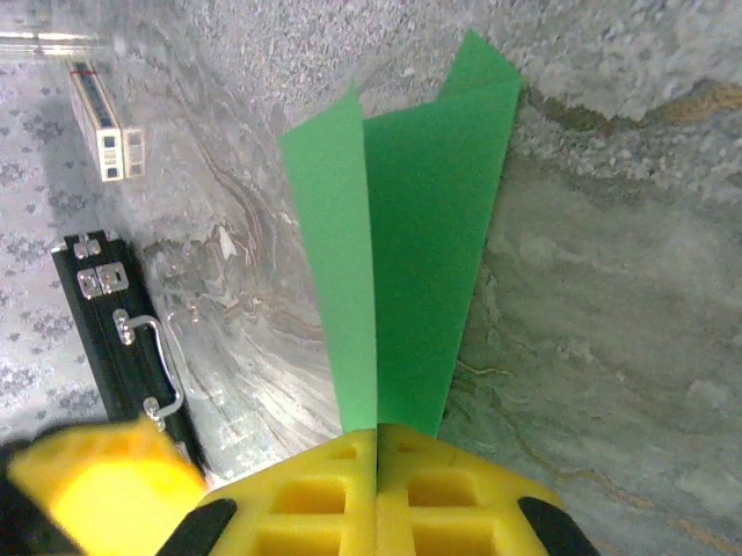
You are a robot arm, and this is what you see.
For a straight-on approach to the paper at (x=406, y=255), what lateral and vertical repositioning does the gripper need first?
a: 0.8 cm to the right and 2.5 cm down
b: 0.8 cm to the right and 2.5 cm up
b

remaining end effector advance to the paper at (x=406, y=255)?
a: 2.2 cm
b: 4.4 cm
b

